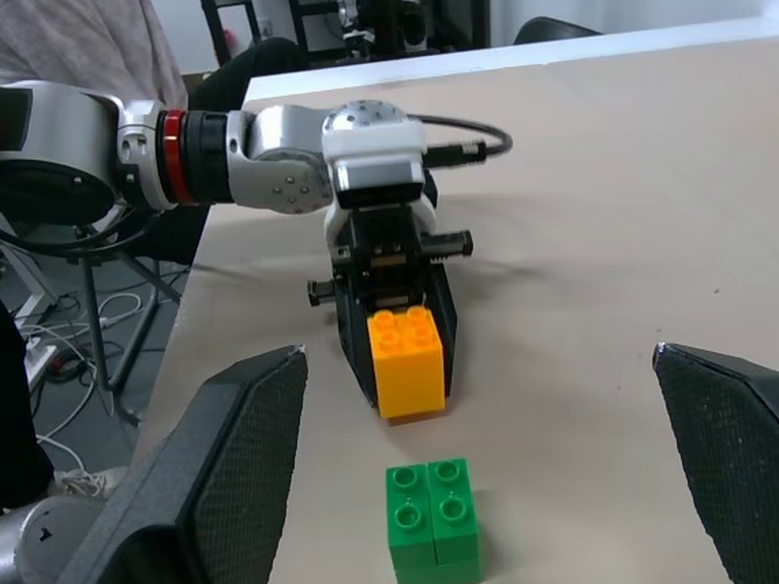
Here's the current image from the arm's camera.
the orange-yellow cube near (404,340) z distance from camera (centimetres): 26.5
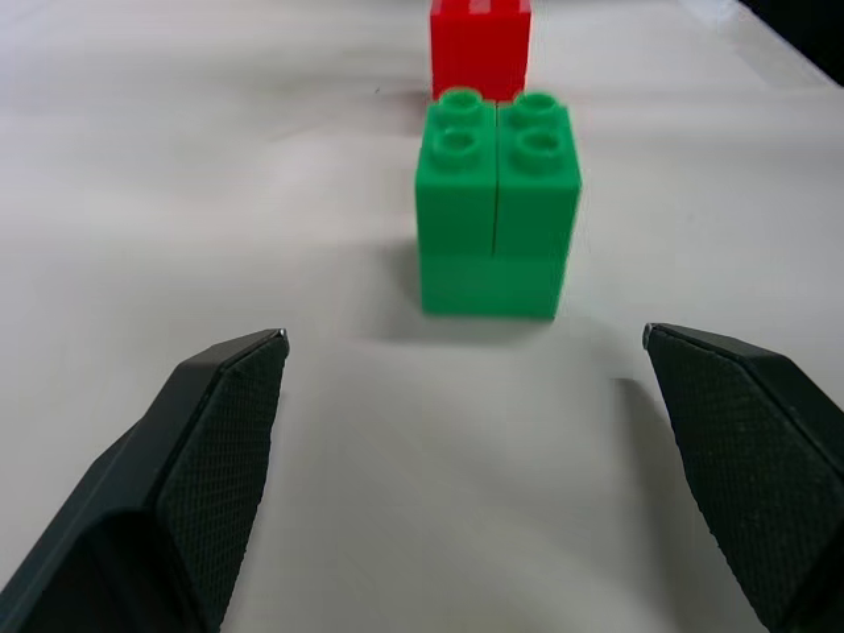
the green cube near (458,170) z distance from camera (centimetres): 9.9
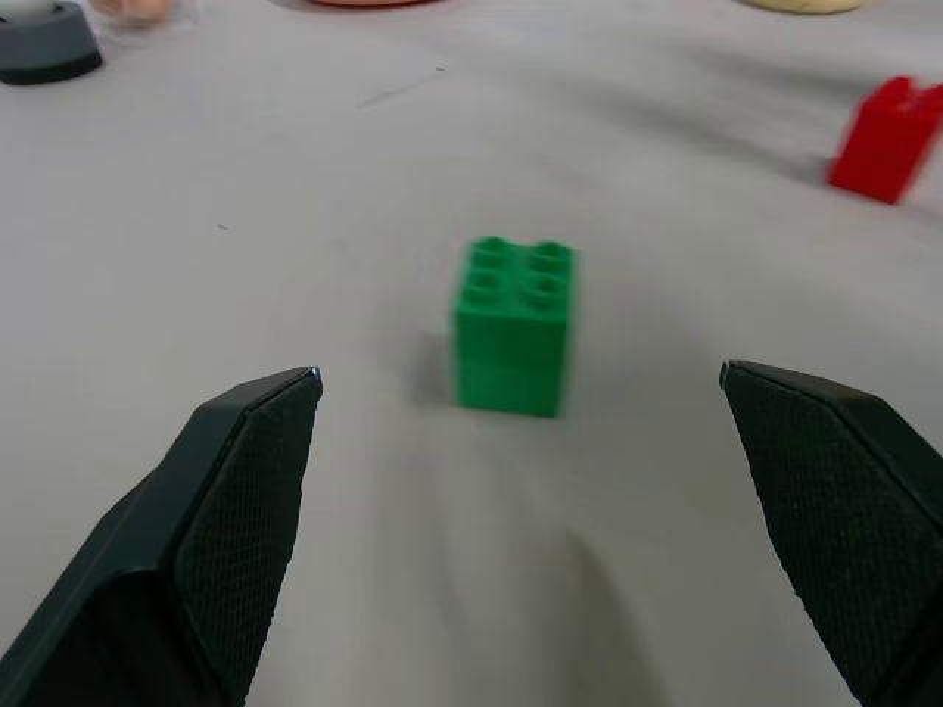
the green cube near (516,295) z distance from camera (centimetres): 14.8
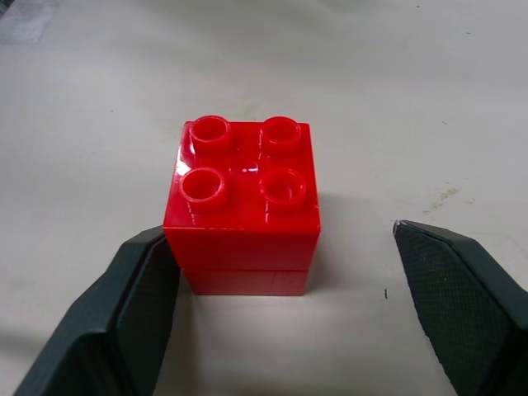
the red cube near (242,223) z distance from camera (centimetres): 7.1
